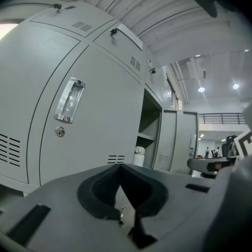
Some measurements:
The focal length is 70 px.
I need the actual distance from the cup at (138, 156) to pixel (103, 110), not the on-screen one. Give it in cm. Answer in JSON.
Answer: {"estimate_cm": 31.6}
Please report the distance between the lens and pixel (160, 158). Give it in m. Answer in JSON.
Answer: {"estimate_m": 0.447}
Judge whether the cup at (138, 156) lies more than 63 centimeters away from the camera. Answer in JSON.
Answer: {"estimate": false}
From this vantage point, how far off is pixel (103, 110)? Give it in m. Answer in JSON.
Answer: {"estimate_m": 0.196}
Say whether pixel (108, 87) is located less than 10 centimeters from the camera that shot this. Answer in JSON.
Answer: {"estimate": false}
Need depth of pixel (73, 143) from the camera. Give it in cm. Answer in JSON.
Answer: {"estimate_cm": 14.3}
